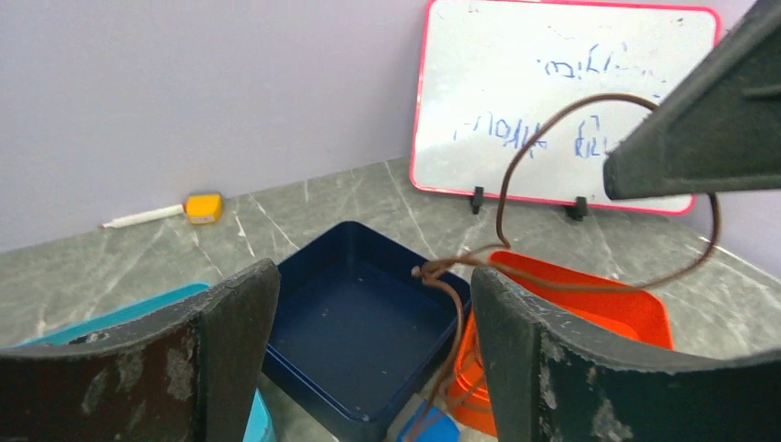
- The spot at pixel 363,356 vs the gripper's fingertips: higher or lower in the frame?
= lower
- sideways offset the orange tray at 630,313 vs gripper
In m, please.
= right by 0.272
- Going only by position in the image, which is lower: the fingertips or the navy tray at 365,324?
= the navy tray at 365,324
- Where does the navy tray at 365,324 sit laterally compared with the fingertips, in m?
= left by 0.021
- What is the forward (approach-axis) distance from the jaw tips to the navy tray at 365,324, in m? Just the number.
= 0.107
